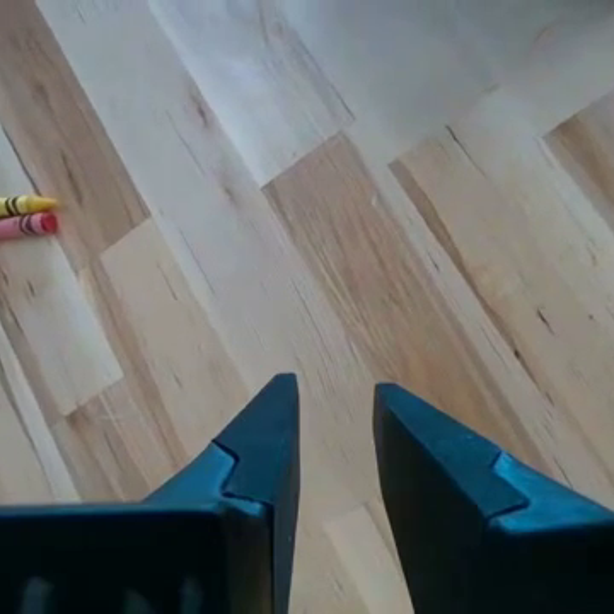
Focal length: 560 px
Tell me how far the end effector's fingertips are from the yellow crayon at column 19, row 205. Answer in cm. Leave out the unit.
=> 19.5
